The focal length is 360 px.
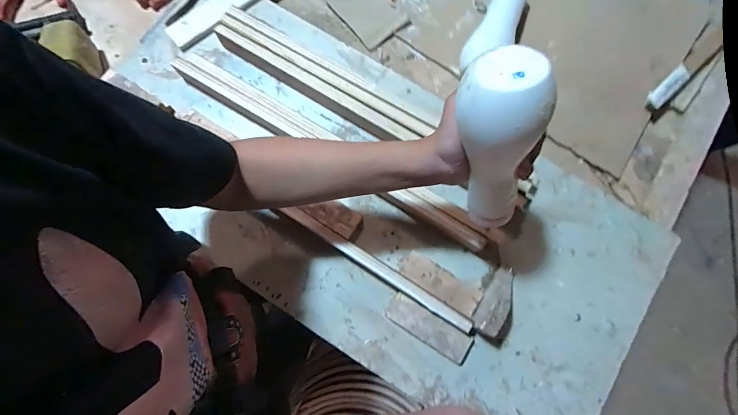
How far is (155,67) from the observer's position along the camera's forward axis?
510mm

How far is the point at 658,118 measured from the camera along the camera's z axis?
0.52m

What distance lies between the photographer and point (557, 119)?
504 mm

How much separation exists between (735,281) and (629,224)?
49.44 inches

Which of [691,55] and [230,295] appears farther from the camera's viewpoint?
[691,55]

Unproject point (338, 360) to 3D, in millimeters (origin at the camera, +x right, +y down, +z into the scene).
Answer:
(-47, 235, 561)

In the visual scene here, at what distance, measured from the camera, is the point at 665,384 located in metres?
1.24

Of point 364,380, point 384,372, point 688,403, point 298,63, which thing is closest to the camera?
point 384,372

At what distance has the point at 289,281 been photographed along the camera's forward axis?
0.45 metres

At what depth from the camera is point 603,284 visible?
451mm

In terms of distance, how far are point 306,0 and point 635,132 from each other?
52.0 cm

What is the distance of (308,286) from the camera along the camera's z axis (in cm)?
45.1

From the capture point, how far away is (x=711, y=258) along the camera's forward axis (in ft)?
4.21

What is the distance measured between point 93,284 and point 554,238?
0.47 meters

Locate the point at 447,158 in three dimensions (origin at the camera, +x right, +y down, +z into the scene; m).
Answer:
(0.067, -0.042, 0.311)

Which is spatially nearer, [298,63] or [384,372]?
[384,372]

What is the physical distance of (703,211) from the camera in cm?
131.7

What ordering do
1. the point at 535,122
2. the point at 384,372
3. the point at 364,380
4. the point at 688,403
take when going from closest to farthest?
the point at 535,122 → the point at 384,372 → the point at 364,380 → the point at 688,403

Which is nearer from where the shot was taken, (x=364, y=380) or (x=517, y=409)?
(x=517, y=409)

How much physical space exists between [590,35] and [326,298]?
52.9cm

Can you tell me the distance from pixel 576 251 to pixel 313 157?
1.167 ft

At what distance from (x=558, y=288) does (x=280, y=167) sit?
1.194 ft

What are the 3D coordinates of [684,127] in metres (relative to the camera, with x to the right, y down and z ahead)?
(0.452, -0.114, 0.524)
